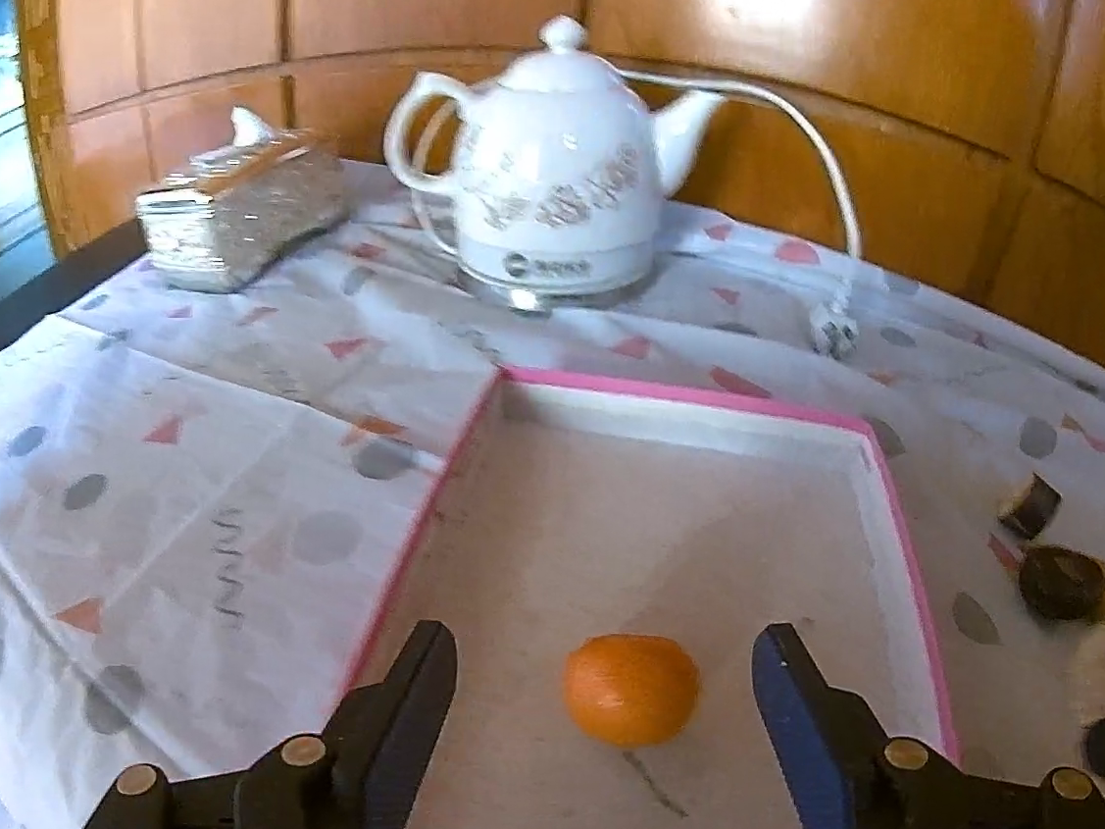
Measure how far the white kettle at <554, 181> and the orange at <632, 689> are from each other. Round it. Say it as you would aloud. Thirty centimetres
With the gripper opened to 6 centimetres, will the orange at <632, 689> fit between the fingers? Yes
Order the white kettle at <554, 181> and the orange at <632, 689> by distance to the camera: which is closest? The orange
Range to the tissue box at <245, 221>? Round it. Say it as you would aloud. Thirty-nine centimetres
